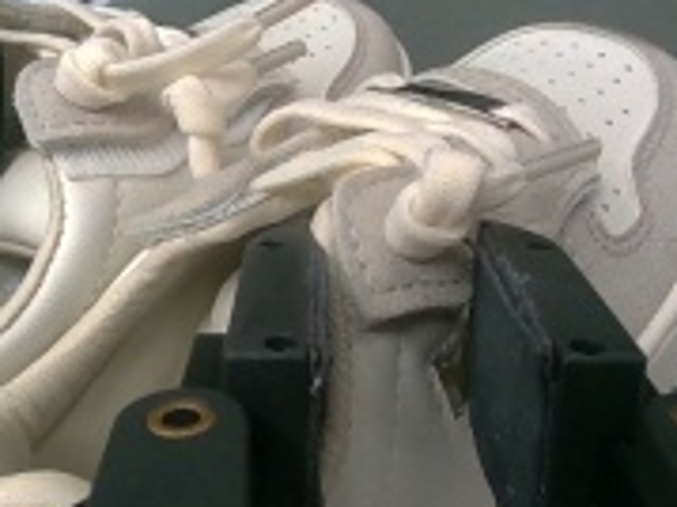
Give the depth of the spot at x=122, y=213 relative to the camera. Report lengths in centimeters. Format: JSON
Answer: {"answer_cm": 11.6}
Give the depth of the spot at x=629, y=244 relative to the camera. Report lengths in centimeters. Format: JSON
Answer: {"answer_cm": 12.6}
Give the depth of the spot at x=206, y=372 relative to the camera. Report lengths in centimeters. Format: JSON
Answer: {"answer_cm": 8.0}
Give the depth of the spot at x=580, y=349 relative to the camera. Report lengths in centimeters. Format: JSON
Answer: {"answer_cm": 7.2}
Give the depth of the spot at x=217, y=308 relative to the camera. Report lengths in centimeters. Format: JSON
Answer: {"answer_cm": 11.6}
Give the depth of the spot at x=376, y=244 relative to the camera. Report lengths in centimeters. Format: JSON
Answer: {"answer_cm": 9.4}
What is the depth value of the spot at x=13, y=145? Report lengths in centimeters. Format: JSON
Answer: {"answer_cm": 14.7}
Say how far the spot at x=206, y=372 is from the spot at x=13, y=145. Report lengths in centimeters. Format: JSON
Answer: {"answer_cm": 8.7}
